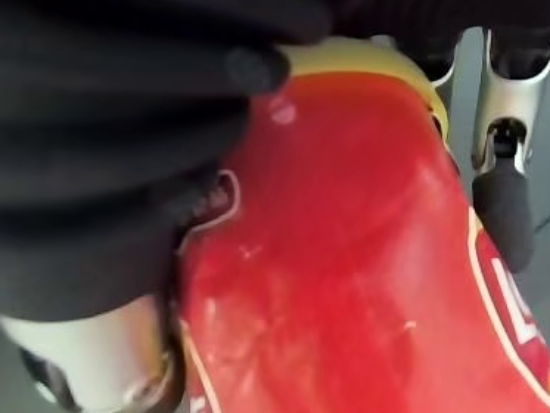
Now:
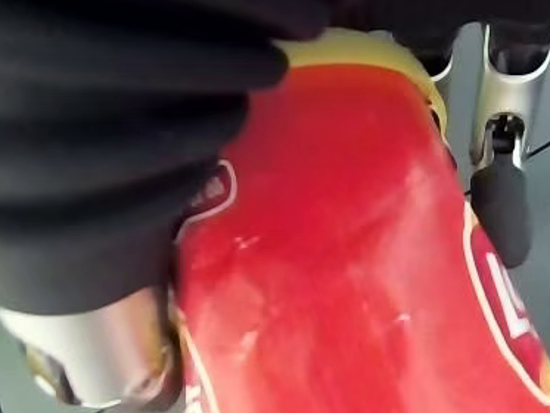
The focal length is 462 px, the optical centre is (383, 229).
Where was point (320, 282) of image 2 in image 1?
moved
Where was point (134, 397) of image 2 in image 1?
on the gripper
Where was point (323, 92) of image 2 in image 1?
moved
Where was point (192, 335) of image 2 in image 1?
moved
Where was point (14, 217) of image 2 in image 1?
on the gripper
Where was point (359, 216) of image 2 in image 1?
moved
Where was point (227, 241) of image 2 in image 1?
moved
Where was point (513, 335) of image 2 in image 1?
on the gripper
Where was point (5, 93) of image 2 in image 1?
on the gripper
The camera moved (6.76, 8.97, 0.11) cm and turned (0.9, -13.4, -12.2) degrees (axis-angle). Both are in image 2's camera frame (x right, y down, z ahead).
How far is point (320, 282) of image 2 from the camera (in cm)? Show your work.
Same point in image 1: it moved, so can't triangulate
Depth: about 8.3 cm
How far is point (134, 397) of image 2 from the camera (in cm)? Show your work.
Same point in image 1: it moves with the camera, so can't triangulate
Depth: about 8.8 cm
